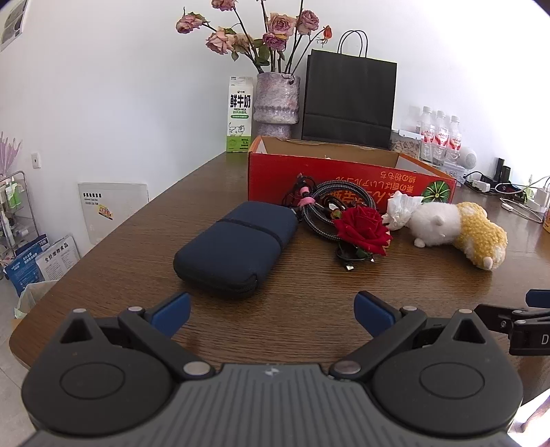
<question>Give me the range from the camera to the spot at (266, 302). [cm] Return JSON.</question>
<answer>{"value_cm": 18.3}</answer>
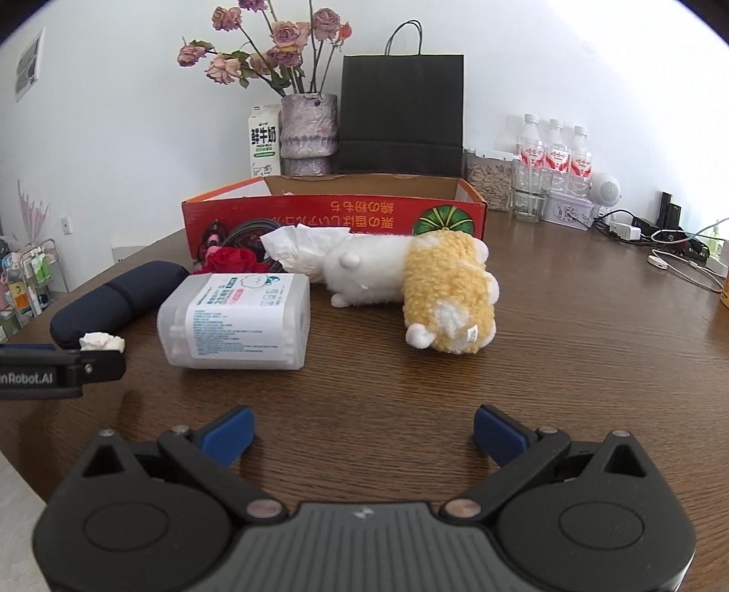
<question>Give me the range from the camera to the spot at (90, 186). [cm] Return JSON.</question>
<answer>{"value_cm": 91.3}</answer>
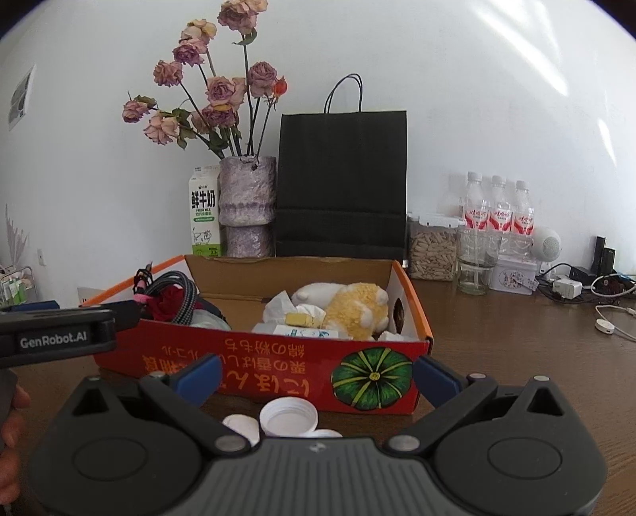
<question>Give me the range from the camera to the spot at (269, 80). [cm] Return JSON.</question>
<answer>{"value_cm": 43.2}</answer>
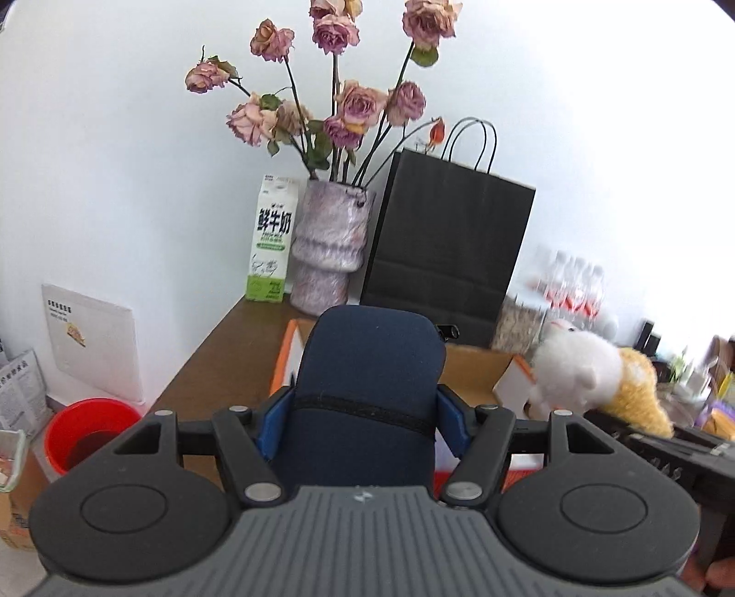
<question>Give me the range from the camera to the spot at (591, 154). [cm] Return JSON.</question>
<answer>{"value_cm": 59.4}</answer>
